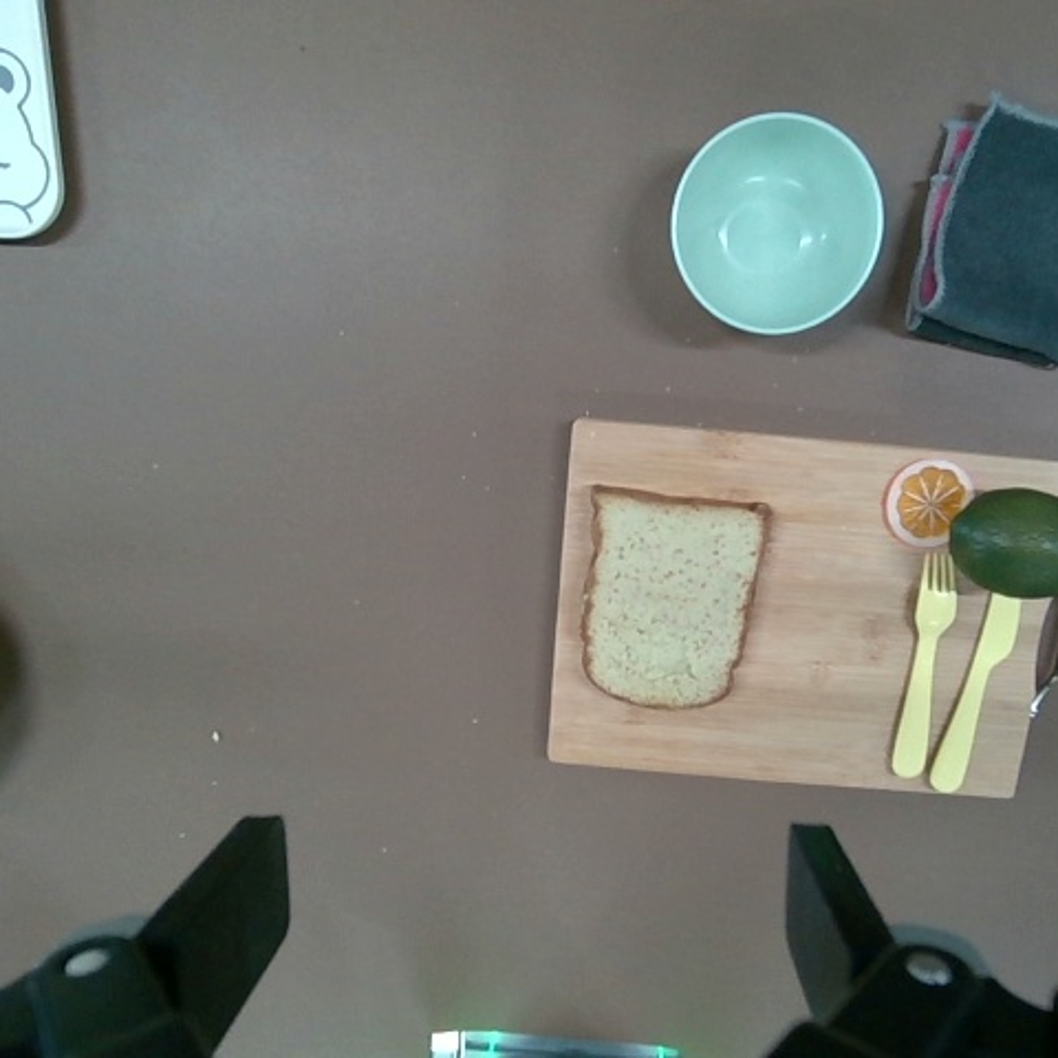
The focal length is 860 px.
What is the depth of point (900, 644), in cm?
57.5
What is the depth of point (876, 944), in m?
0.113
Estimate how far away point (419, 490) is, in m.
0.575
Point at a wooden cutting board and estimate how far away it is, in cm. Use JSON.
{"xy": [807, 715], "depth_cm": 58.8}
